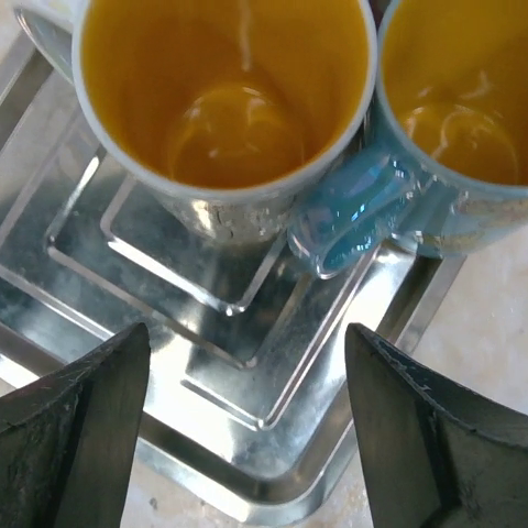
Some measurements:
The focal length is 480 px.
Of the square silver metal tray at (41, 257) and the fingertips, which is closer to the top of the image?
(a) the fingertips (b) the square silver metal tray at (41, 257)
(b) the square silver metal tray at (41, 257)
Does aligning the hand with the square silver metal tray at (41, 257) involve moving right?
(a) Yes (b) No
(b) No
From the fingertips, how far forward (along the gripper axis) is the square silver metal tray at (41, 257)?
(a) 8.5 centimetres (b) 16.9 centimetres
(a) 8.5 centimetres
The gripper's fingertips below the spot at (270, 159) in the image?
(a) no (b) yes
(b) yes
